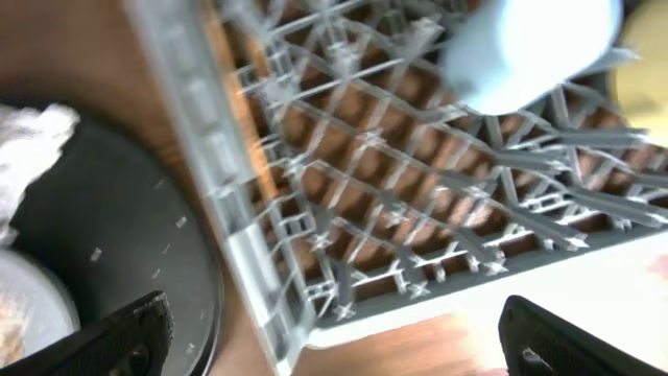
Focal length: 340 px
What lateral offset separates the yellow bowl seen at (x=650, y=89) from the gripper's fingertips in inches? right: 8.2
Give the horizontal offset in the image from the fingertips to the light-blue cup seen at (x=533, y=42). Answer in inches. right: 4.0
Measured only along the gripper's pointing direction, how far away from the fingertips is the yellow bowl seen at (x=650, y=89) in inches? Digits only. 6.2
How far in the gripper's pointing direction does the light-blue cup seen at (x=533, y=42) lie beyond the fingertips in inches? Digits only. 4.4
wrist camera vertical offset from the gripper axis to the light-blue cup seen at (x=533, y=42)
Answer in inches. up: 2.6
